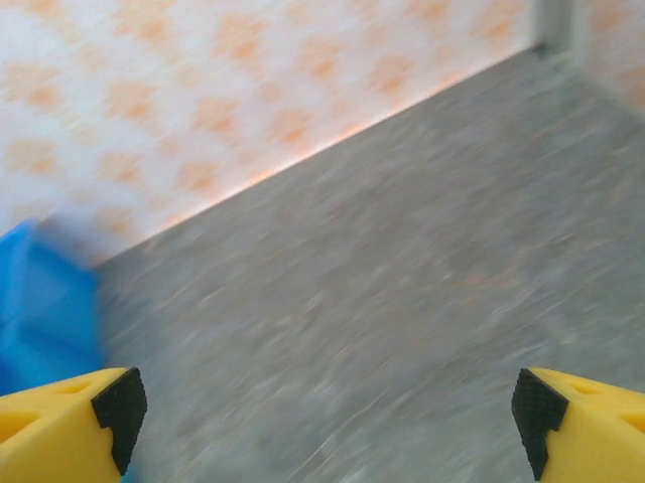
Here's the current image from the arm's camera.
Is the surface at (x=173, y=273) out past 71 cm from the camera? (yes/no) no
what depth is the surface at (x=202, y=76) at
A rough figure will do. It's roughly 44 cm from the lens.
What is the range offset of the surface at (x=561, y=157) behind the surface at (x=19, y=413)? A rough figure will do. About 30 cm.
